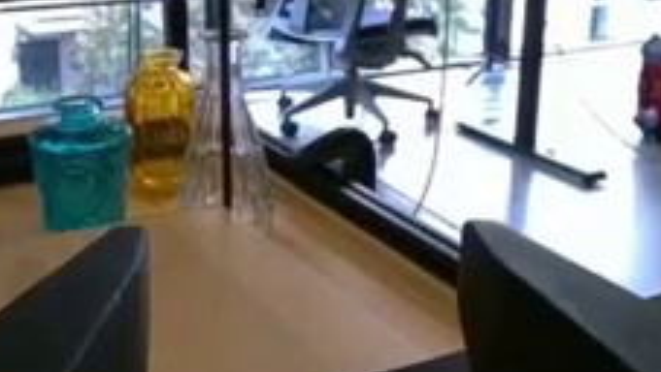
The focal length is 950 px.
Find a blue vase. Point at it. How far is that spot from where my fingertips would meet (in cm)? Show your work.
Where the fingertips would meet: at (311, 263), depth: about 10.9 cm
Blue vase: at (80, 146), depth: about 63.5 cm
Forward = object depth - fingertip depth = 63.5 - 10.9 = 52.6 cm
Right of the fingertips: about -10.4 cm
Down from the fingertips: about 1.1 cm
Straight-line distance = sqrt(forward^2 + right^2 + down^2) = sqrt(52.6^2 + (-10.4)^2 + 1.1^2) = 53.6 cm
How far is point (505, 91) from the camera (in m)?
3.812
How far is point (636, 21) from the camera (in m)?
4.411
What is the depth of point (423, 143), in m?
3.675
